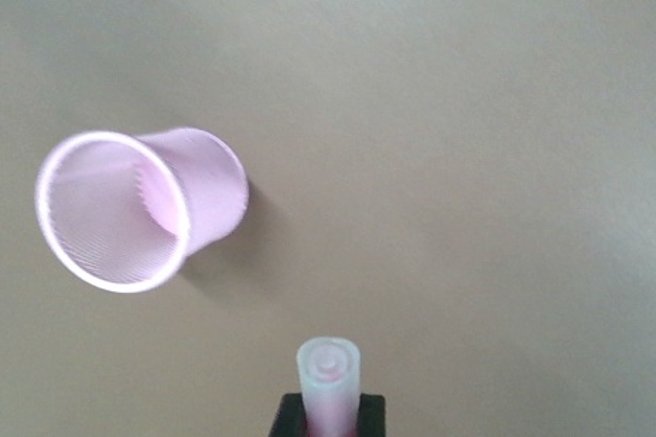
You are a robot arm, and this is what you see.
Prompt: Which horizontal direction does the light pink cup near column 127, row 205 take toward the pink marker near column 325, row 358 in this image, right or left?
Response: right

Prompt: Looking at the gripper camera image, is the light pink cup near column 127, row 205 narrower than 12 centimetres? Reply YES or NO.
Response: YES

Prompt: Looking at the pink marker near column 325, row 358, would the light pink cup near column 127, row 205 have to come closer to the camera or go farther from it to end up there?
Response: closer

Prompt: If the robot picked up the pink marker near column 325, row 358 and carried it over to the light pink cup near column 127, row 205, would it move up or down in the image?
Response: up

